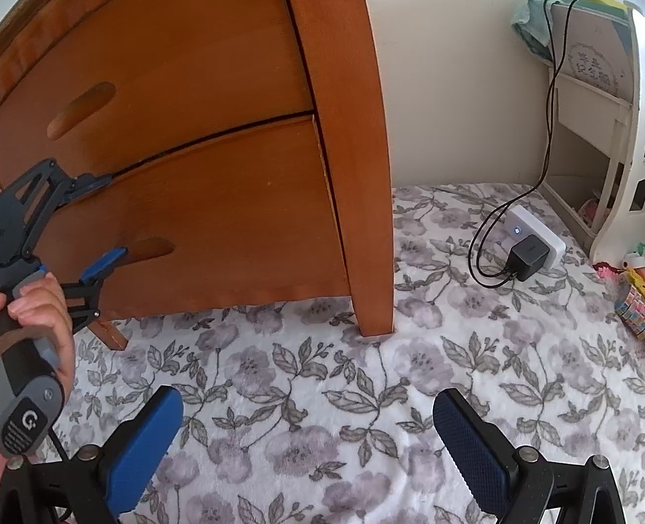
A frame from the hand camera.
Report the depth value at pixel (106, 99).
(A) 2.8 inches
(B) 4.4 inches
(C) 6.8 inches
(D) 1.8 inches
C
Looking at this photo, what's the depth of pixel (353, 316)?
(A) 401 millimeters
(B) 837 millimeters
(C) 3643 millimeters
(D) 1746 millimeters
A
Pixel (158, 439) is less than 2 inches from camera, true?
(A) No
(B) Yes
A
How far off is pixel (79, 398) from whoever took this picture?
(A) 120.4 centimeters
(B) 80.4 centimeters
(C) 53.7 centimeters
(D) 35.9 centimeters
D
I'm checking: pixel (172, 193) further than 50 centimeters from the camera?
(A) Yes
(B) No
B
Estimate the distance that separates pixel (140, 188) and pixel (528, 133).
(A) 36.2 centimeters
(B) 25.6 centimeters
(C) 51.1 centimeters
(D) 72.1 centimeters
D
